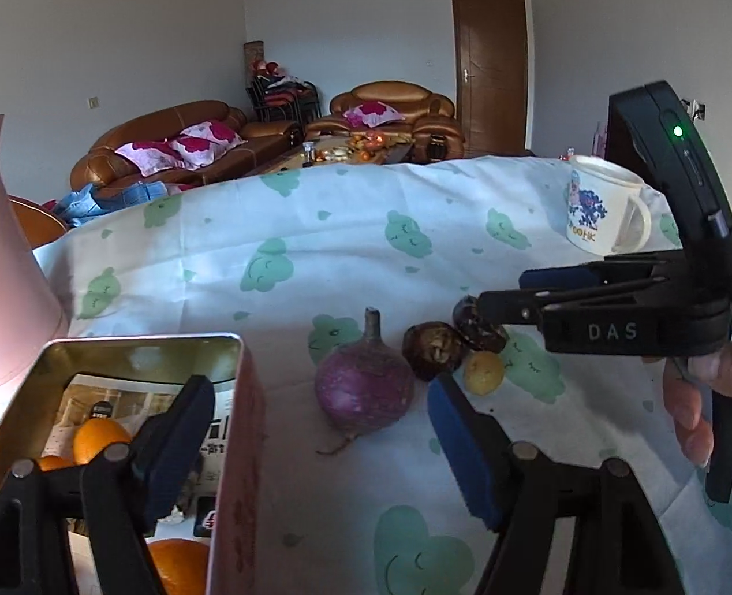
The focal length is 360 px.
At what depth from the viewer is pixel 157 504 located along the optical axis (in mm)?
59

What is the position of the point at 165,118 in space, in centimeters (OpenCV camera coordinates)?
(-162.4, -150.7, 231.7)

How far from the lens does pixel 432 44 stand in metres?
3.257

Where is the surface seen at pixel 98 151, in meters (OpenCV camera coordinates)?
(-1.848, -1.039, 1.793)

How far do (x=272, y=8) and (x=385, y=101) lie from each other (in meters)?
2.014

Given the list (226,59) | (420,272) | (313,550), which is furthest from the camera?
(226,59)

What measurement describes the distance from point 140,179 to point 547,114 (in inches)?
151.43

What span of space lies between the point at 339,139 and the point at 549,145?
93.62 inches

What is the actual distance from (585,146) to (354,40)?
279.9 cm

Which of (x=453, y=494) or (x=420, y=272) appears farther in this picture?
(x=420, y=272)

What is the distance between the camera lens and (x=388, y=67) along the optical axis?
349.4cm

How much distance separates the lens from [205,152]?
221.9 centimetres

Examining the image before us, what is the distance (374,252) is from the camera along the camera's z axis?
13.20 inches

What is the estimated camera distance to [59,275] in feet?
0.887

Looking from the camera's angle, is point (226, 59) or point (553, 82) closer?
point (553, 82)

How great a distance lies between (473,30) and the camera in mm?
3070

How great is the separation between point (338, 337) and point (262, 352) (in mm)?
53

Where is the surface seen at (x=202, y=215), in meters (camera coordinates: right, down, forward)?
(-0.165, -0.084, 0.324)

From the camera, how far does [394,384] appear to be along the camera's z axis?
0.542ft

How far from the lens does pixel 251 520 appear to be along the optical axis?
0.428 ft

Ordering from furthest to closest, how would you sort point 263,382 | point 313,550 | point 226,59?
1. point 226,59
2. point 263,382
3. point 313,550

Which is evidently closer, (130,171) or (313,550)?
(313,550)

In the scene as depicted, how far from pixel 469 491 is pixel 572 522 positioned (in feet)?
0.379
